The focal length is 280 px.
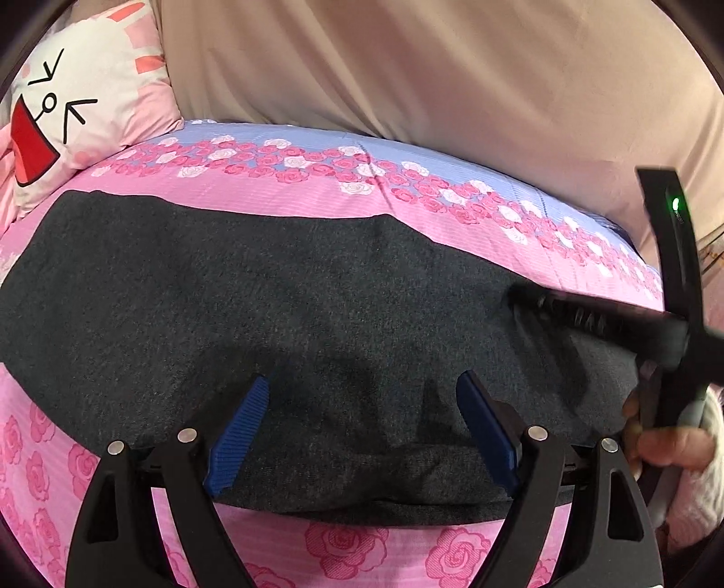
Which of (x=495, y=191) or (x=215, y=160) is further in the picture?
(x=495, y=191)

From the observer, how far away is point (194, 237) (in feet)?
0.512

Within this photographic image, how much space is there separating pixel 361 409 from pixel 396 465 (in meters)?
0.032

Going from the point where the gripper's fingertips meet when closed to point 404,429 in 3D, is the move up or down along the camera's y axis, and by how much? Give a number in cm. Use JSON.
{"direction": "down", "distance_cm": 2.6}

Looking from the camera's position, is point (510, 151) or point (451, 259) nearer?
point (451, 259)

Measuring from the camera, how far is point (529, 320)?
7.57 inches

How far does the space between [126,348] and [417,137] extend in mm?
464

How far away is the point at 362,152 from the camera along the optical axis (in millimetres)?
351

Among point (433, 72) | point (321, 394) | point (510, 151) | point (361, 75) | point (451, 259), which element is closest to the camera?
point (321, 394)

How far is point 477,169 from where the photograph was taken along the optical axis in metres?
0.400

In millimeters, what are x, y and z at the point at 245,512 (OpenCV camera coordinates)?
(-52, 92, 90)

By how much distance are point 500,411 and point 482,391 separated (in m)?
0.013

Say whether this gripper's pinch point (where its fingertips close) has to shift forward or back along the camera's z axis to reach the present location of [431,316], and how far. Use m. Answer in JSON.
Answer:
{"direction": "forward", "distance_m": 0.042}

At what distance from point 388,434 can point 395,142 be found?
1.439ft

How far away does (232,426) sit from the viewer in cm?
7.6

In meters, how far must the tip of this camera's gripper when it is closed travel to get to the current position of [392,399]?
0.019

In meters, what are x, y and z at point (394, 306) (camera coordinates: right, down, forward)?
(0.018, 0.002, 0.170)

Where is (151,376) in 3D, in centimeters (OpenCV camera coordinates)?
(-10.0, 3.4, 10.1)

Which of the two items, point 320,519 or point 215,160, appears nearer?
point 320,519

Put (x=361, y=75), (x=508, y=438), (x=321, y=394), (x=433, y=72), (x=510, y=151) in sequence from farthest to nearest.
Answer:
(x=510, y=151) → (x=361, y=75) → (x=433, y=72) → (x=321, y=394) → (x=508, y=438)

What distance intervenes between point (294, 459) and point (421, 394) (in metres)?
0.074

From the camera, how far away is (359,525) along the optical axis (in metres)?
0.097

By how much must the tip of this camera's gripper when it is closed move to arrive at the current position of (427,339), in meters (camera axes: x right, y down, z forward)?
(0.038, -0.014, 0.030)

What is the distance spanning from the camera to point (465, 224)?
278 mm

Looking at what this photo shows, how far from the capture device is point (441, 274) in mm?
197

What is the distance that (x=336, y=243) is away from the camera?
192mm

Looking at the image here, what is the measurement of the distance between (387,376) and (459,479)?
0.064 metres
